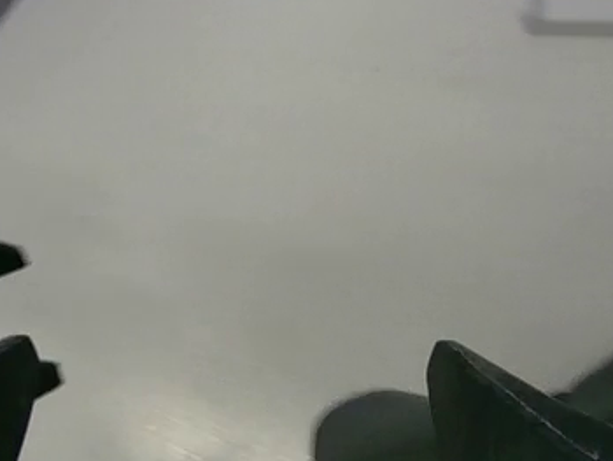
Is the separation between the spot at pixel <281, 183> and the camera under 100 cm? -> yes
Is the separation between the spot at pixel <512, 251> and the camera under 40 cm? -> no
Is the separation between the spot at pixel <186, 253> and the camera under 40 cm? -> no
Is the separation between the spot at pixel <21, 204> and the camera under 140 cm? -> yes
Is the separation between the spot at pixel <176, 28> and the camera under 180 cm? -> yes
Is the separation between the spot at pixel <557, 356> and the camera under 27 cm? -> no
